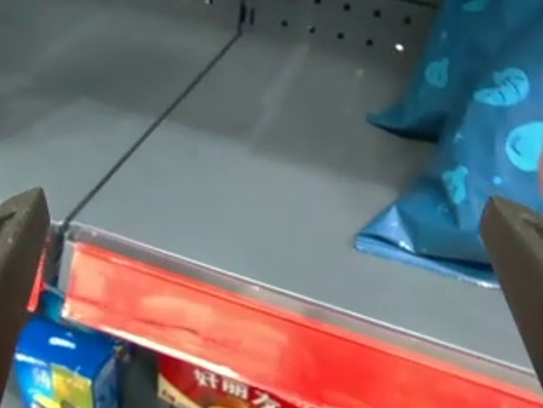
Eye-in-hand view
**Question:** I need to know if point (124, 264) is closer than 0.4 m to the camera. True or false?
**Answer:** True.

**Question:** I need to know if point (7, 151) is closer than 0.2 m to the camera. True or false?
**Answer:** False.

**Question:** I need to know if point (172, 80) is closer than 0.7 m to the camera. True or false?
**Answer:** True.

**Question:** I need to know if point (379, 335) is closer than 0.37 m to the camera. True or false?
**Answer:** True.

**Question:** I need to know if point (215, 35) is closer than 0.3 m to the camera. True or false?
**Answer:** False.

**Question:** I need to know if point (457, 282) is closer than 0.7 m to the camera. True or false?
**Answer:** True.

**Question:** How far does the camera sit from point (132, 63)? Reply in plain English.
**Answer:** Around 0.402 m.

